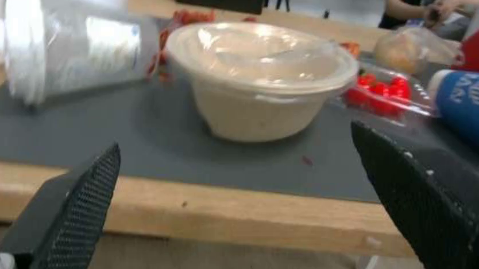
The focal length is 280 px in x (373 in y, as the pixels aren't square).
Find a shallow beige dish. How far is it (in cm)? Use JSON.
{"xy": [282, 89], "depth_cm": 22.1}
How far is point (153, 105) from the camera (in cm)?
31.8
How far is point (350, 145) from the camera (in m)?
0.307
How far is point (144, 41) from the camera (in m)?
0.323
